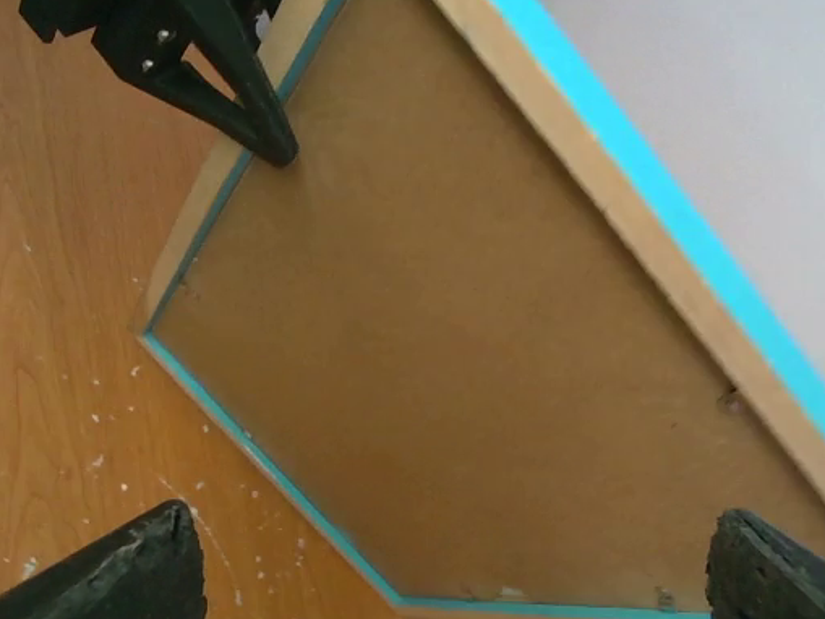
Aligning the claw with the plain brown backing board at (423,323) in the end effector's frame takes 0.016 metres left and 0.069 metres down.
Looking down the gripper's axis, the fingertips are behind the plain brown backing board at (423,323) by 0.191 metres.
